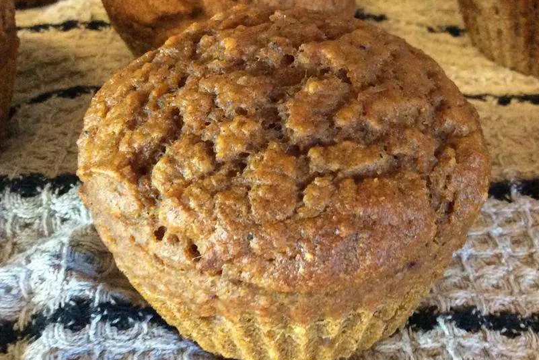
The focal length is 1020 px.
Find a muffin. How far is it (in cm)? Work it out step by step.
Pixel: (283, 181)
Endpoints: (81, 174), (485, 191)
Size in the image = √((485 − 81)² + (191 − 174)²) = 404 px
True size ≈ 7.4 cm
Distance from the camera = focal length × true size / size in the image = 1020 × 7.4 / 404 = 18.7 cm
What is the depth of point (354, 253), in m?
0.178
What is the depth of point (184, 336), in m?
0.202
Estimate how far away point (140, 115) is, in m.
0.194
